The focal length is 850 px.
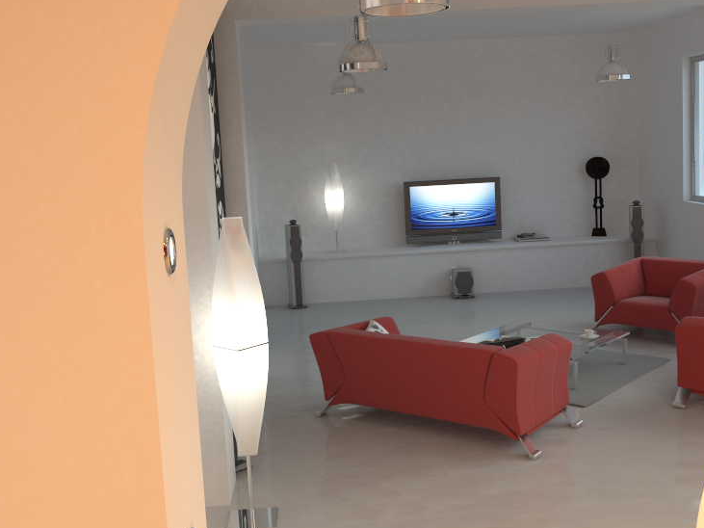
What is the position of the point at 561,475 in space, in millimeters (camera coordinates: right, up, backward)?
(1333, -1341, -5447)

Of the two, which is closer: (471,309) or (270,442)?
(270,442)

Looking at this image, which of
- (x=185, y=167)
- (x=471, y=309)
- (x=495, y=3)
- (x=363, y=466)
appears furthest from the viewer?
(x=471, y=309)

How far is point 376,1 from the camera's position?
341 centimetres

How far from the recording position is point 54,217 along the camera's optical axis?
1.63m

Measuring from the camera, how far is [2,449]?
5.53 ft

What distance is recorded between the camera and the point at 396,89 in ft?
39.2

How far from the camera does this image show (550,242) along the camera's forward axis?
11.8 metres

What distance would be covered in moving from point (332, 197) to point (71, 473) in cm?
1013

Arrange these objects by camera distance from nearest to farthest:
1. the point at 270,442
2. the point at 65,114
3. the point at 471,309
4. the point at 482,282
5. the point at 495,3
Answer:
1. the point at 65,114
2. the point at 270,442
3. the point at 495,3
4. the point at 471,309
5. the point at 482,282

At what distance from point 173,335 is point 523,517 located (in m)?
3.51

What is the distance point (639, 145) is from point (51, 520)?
11677 millimetres

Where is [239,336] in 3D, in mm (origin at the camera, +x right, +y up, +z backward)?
(-624, -402, -4747)

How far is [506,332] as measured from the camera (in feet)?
26.6

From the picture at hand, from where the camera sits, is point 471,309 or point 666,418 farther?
point 471,309

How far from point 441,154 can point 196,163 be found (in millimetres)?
7525

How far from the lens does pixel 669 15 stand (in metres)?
10.4

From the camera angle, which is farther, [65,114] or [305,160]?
[305,160]

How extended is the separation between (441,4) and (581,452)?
3.52 m

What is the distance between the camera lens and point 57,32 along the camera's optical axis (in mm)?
1580

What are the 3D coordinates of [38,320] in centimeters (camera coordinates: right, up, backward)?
(-60, -11, -165)

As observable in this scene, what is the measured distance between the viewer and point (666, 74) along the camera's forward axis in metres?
11.1

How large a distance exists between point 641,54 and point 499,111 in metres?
2.12
